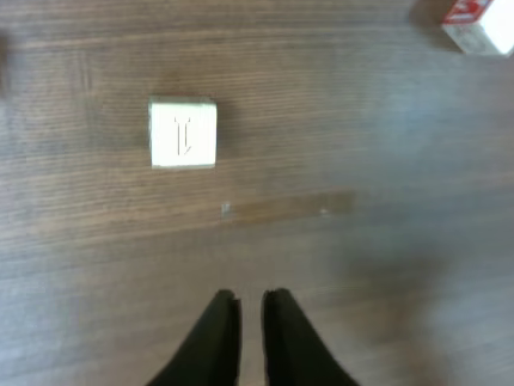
point-to-point distance the red-faced cube at (490, 19)–the pale wooden cube at (182, 116):
175 millimetres
width (the pale wooden cube at (182, 116)):
31 millimetres
